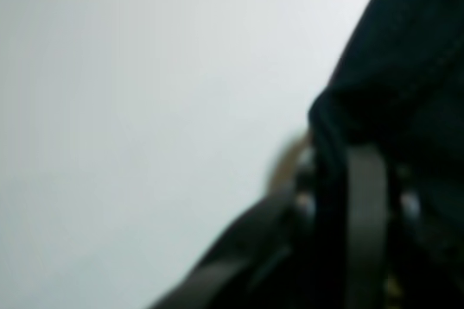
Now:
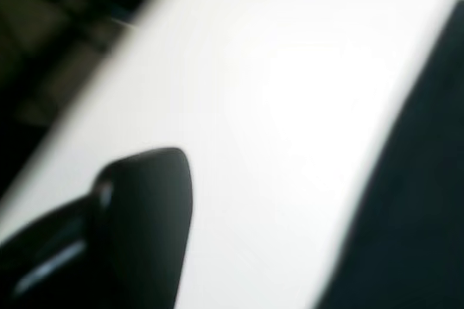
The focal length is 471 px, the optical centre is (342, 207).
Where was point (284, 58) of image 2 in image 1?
out of view
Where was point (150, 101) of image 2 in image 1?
out of view
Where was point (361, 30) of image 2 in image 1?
out of view
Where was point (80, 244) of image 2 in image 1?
on the gripper
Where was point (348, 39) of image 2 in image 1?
out of view
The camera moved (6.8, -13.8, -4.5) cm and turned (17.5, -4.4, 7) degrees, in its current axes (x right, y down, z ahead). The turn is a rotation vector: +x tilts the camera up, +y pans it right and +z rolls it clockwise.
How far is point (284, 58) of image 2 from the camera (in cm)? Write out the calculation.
In image 1: out of view, so can't triangulate
Depth by eye ≈ 28.0 cm
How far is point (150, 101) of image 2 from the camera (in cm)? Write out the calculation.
In image 1: out of view, so can't triangulate
Depth by eye ≈ 27.1 cm
